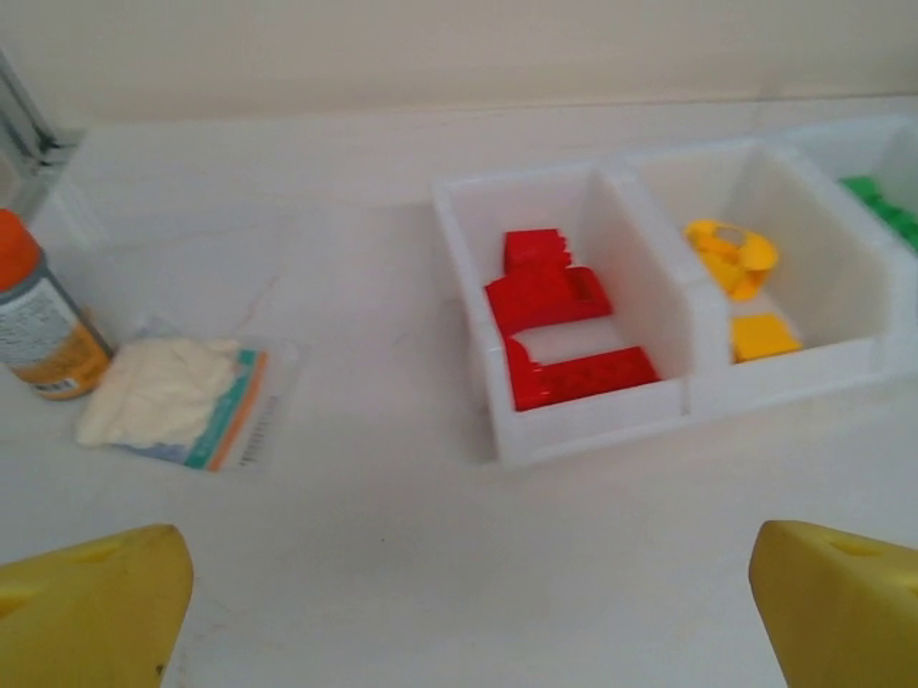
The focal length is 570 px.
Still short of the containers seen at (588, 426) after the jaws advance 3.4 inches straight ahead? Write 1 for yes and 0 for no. 1
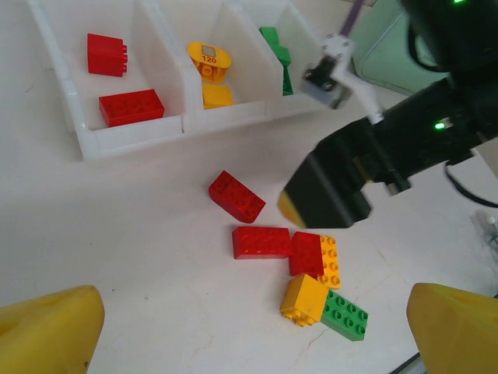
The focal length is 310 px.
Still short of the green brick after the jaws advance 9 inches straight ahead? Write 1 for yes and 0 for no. 0
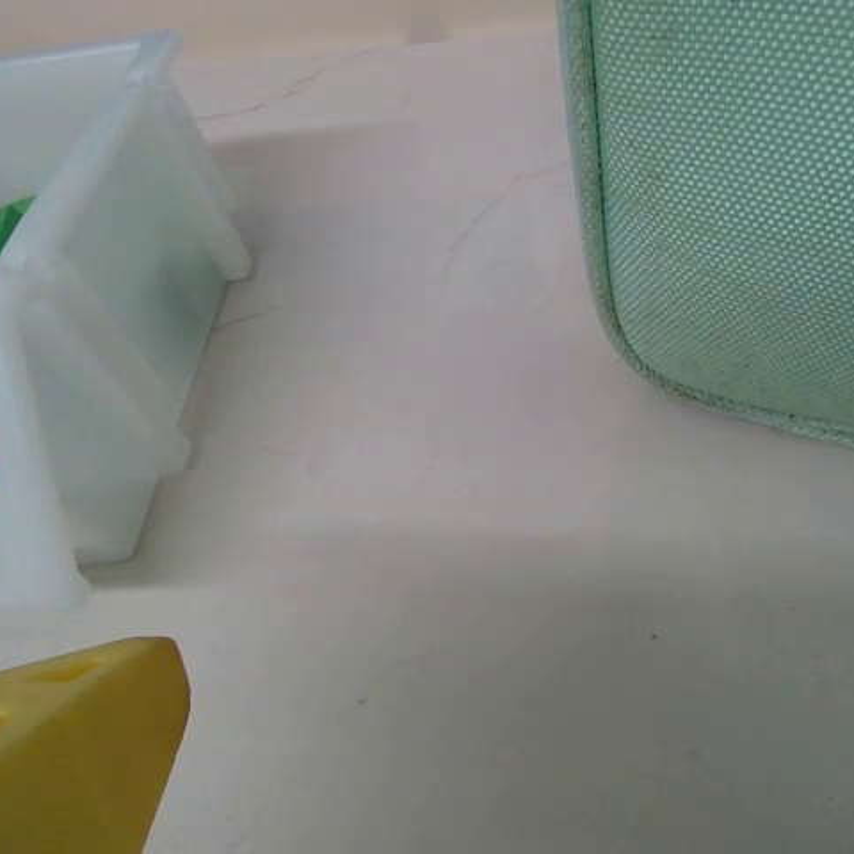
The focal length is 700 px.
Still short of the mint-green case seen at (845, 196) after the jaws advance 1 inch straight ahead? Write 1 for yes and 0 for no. 1
